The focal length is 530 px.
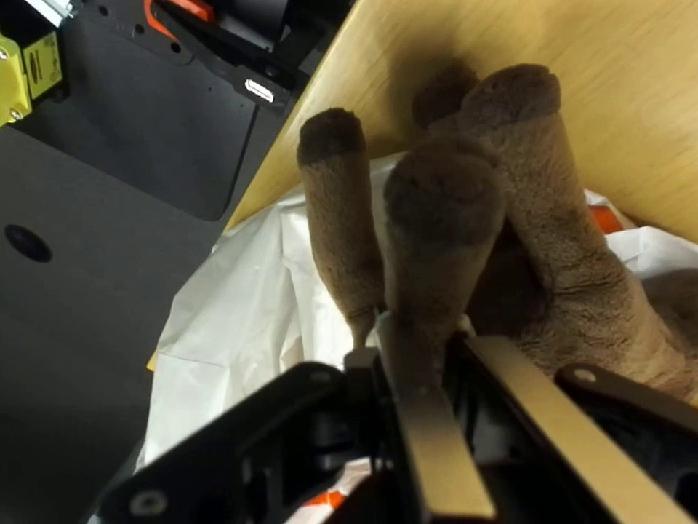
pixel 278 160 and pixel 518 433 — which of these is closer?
pixel 518 433

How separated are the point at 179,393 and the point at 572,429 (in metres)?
0.209

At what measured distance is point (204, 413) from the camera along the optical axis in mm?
265

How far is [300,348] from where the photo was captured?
27.8 cm

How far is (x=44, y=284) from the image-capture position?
6.481 ft

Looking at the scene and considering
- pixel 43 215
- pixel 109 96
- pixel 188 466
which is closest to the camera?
pixel 188 466

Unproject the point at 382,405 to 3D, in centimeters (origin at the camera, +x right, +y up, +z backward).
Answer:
(0.7, -3.0, -11.2)

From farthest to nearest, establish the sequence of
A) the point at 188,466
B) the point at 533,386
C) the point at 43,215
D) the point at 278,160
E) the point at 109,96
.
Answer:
the point at 43,215 → the point at 109,96 → the point at 278,160 → the point at 533,386 → the point at 188,466

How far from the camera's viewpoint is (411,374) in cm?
11.4

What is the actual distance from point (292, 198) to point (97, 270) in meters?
1.772

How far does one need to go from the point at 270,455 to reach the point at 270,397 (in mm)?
15

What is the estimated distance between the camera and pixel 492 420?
12.2 centimetres

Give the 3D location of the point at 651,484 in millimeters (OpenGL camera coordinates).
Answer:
(44, -33, -81)

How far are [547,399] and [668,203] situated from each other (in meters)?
0.187

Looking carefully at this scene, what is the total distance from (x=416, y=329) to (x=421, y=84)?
14.2 centimetres

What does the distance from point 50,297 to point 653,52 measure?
2.235m

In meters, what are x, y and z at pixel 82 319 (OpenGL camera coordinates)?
(-1.069, -0.229, -2.082)

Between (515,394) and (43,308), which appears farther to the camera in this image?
(43,308)

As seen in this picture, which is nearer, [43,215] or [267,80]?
[267,80]

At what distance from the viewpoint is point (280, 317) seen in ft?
0.891

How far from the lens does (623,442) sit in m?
0.116

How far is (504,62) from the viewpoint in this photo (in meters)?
0.226

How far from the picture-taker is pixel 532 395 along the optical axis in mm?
108
